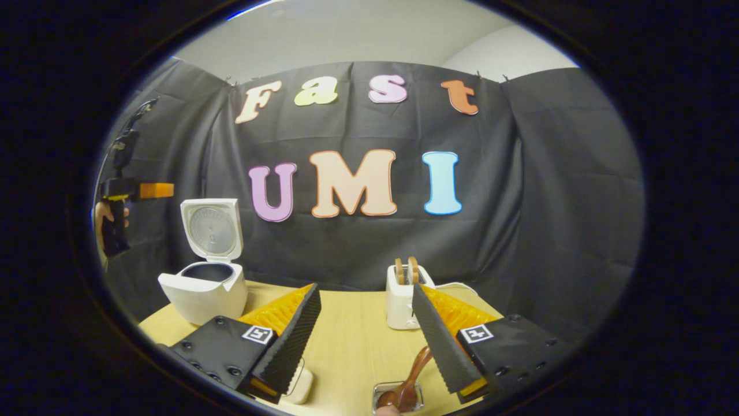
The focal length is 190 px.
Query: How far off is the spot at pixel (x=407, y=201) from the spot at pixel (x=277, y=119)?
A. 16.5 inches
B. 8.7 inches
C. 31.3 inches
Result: C
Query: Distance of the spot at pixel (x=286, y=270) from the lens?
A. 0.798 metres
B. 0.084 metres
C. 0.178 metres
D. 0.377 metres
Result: A
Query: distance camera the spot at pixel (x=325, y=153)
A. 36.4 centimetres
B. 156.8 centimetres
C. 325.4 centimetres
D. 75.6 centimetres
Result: D
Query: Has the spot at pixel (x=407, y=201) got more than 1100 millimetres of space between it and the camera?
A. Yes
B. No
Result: B
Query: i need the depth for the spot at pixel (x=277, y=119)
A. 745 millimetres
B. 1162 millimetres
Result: A
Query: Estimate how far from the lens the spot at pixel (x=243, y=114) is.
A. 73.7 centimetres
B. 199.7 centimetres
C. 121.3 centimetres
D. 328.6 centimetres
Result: A
